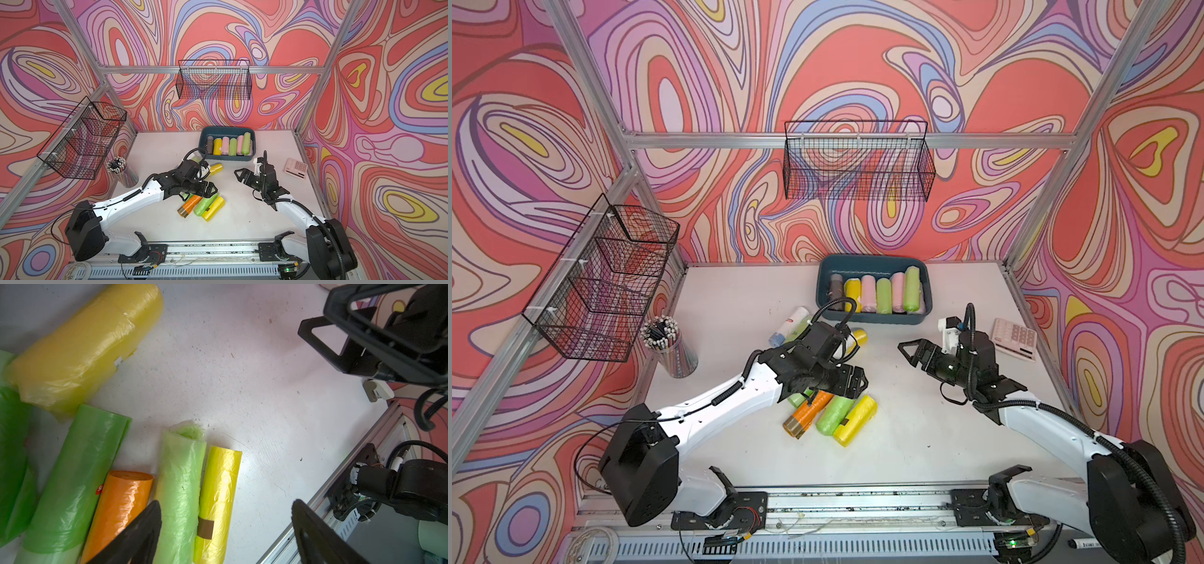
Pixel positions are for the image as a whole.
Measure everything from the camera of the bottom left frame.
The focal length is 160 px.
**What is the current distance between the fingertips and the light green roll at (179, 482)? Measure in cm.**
Roughly 8.1 cm

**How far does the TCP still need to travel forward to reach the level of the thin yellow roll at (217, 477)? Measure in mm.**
Roughly 79 mm

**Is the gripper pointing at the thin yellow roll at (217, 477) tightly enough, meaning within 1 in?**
No

